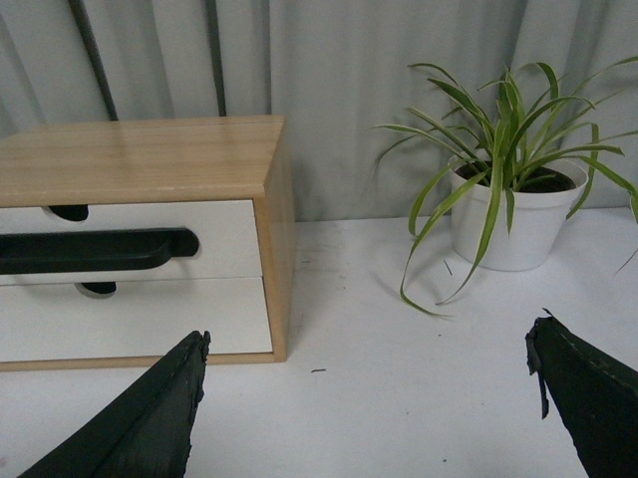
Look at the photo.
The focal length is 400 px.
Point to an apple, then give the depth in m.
The camera can't see the apple from here.
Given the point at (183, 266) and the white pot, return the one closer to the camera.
The point at (183, 266) and the white pot differ in depth, and the closer of them is the point at (183, 266).
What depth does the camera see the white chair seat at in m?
I can't spot any white chair seat.
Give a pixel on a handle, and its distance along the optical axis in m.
(95, 250), 0.328 m
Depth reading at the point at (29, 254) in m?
Relative to the camera, the point at (29, 254) sits at a depth of 0.328 m.
